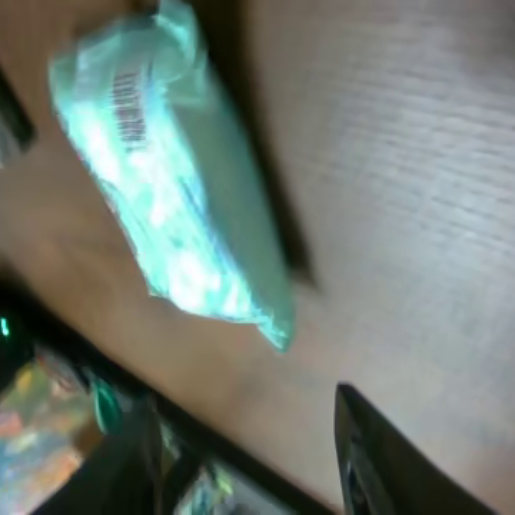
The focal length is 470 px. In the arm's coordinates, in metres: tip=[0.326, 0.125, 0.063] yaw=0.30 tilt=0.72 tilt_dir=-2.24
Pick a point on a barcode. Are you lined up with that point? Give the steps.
Barcode: pixel (126, 99)
Spot straight below the gripper: (389, 220)
Offset right in the picture ≈ -0.074 m
Offset up in the picture ≈ 0.027 m
Picture right, in the arm's axes = (cos(yaw), sin(yaw)) = (cos(0.30), sin(0.30)) = (0.955, 0.296)
Picture up, in the arm's axes = (-sin(yaw), cos(yaw)) = (-0.296, 0.955)
Move = offset right × picture right + offset up × picture up = -0.074 × (0.955, 0.296) + 0.027 × (-0.296, 0.955) = (-0.079, 0.004) m
Goal = tip + move = (0.326, 0.125) + (-0.079, 0.004) = (0.247, 0.129) m
Length of the move = √((-0.079)² + 0.004²) = 0.079 m
Lined up (within 0.02 m)? 0.079 ≥ 0.02, so no
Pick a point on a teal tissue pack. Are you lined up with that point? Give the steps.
Teal tissue pack: pixel (173, 170)
Spot straight below the gripper: (389, 220)
Offset right in the picture ≈ -0.059 m
Offset up in the picture ≈ 0.009 m
Picture right, in the arm's axes = (cos(yaw), sin(yaw)) = (cos(0.30), sin(0.30)) = (0.955, 0.296)
Picture up, in the arm's axes = (-sin(yaw), cos(yaw)) = (-0.296, 0.955)
Move = offset right × picture right + offset up × picture up = -0.059 × (0.955, 0.296) + 0.009 × (-0.296, 0.955) = (-0.059, -0.009) m
Goal = tip + move = (0.326, 0.125) + (-0.059, -0.009) = (0.267, 0.116) m
Length of the move = √((-0.059)² + (-0.009)²) = 0.060 m
Lined up (within 0.02 m)? 0.060 ≥ 0.02, so no
